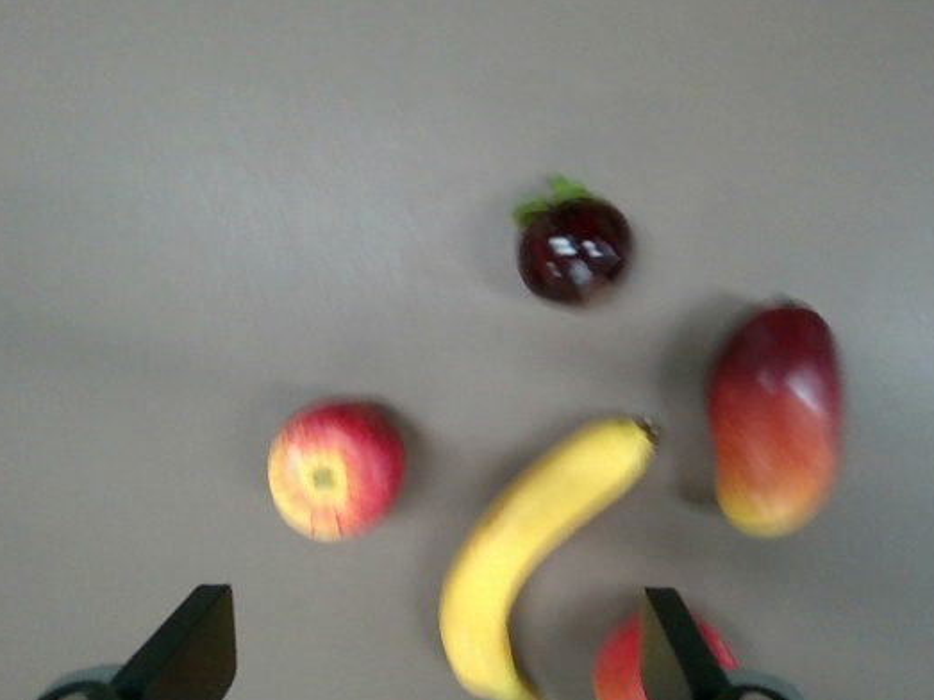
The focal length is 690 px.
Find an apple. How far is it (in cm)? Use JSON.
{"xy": [338, 458], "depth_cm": 35.5}
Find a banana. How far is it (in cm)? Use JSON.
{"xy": [592, 466], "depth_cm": 37.3}
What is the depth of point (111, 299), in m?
0.42
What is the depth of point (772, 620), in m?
0.41
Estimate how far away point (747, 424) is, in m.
0.35
